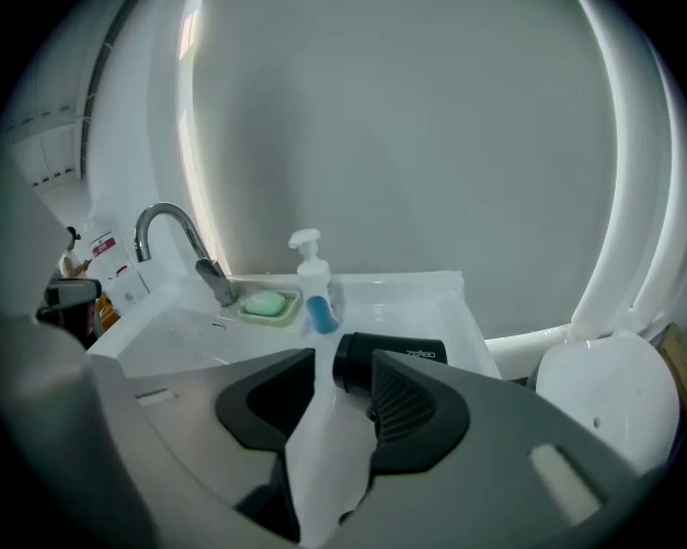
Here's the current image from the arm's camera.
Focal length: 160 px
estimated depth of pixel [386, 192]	34.5 centimeters
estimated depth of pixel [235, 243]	51.5 centimeters
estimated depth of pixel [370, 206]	36.9 centimeters
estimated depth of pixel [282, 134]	31.8 centimeters
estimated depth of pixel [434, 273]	28.5 centimeters
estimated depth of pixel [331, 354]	22.9 centimeters
